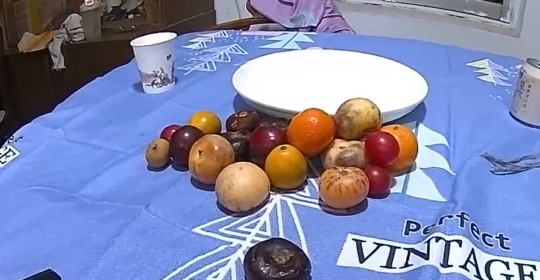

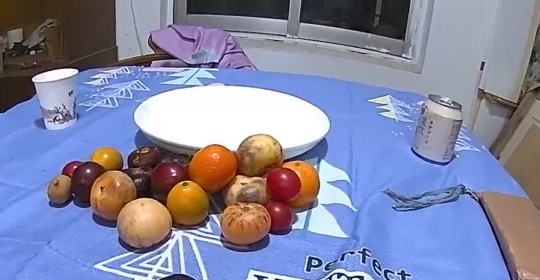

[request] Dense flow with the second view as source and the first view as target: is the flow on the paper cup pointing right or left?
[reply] right
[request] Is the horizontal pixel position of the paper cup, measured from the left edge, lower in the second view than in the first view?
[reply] yes
